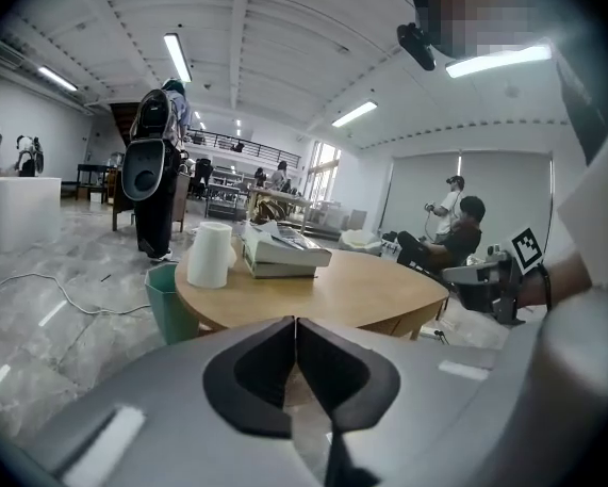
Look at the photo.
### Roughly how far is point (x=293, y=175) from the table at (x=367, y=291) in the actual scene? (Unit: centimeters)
625.8 cm.

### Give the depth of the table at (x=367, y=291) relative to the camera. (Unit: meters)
0.396 m.

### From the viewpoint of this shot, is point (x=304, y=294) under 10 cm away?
No.

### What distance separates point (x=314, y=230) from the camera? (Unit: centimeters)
430.7 cm.

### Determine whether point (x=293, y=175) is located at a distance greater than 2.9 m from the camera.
Yes.

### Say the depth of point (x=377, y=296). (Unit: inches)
14.7 in.

